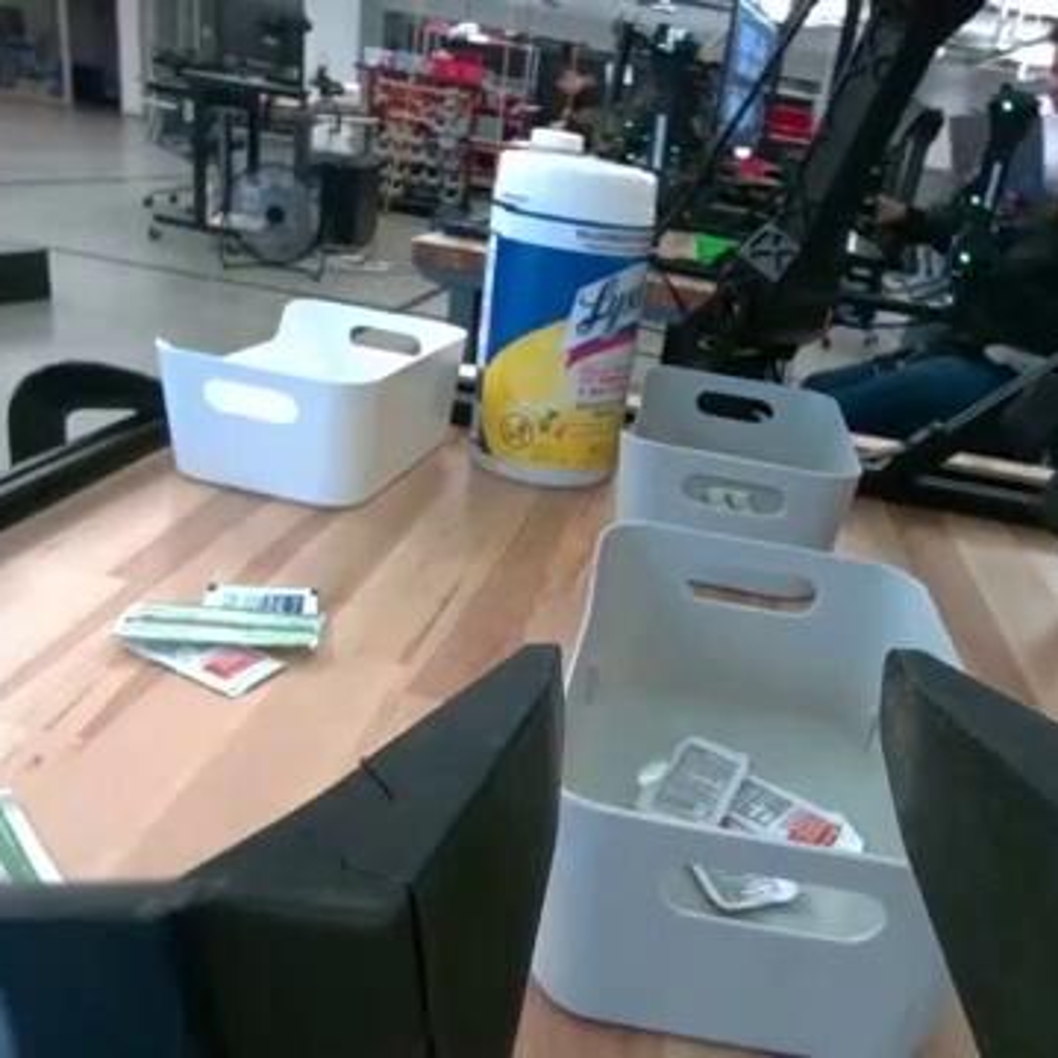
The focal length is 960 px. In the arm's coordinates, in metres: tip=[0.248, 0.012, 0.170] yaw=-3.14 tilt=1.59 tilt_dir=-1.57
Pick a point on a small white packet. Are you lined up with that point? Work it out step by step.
Small white packet: pixel (224, 665)
Spot straight below the gripper: below the image
Offset right in the image ~ -0.181 m
Offset up in the image ~ 0.289 m
Image right, in the arm's axes = (cos(yaw), sin(yaw)) = (cos(-3.14), sin(-3.14)) = (-1.000, -0.002)
Image up, in the arm's axes = (-sin(yaw), cos(yaw)) = (0.002, -1.000)
Move = offset right * image right + offset up * image up = -0.181 * (-1.000, -0.002) + 0.289 * (0.002, -1.000) = (0.182, -0.289) m
Goal = tip + move = (0.248, 0.012) + (0.182, -0.289) = (0.430, -0.277) m
Distance to move = sqrt(0.182**2 + (-0.289)**2) = 0.342 m
Lined up (within 0.02 m)? 0.342 >= 0.02, so no
